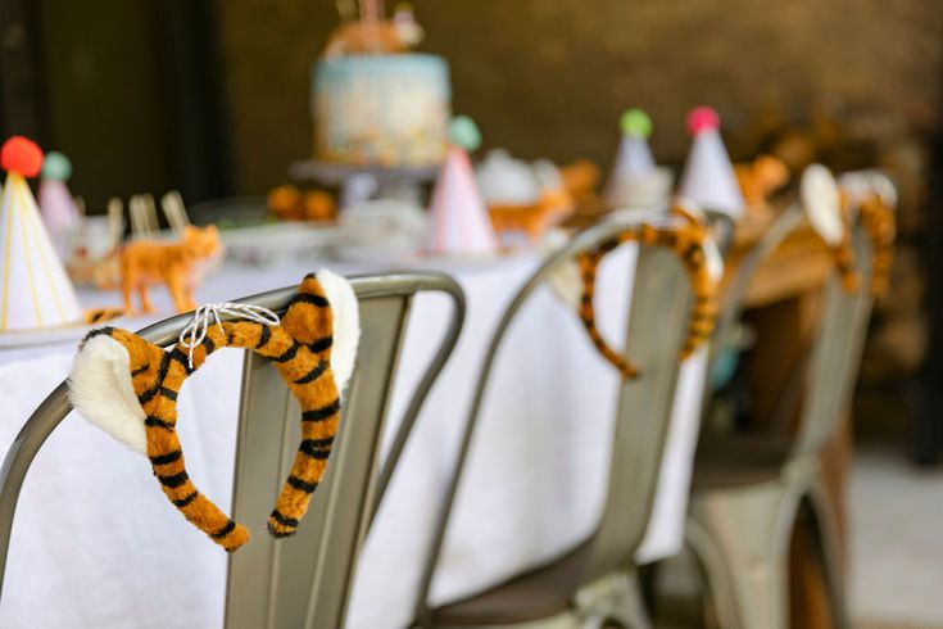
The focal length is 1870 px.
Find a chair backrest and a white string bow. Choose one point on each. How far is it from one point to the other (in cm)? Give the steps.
Chair backrest: pixel (635, 394), depth ≈ 200.7 cm
White string bow: pixel (214, 315), depth ≈ 135.7 cm
Difference in the image plane ≈ 37.3 cm
Depth difference = 200.7 − 135.7 = 65.0 cm
Total distance = √(difference in the image plane² + depth difference²) = √(37.3² + 65.0²) = 74.9 cm
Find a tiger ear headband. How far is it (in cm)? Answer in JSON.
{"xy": [159, 375], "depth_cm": 132.2}
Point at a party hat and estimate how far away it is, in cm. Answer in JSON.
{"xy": [459, 198], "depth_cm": 224.5}
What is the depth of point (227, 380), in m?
1.656
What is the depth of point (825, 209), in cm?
229.8
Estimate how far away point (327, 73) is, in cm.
269.1
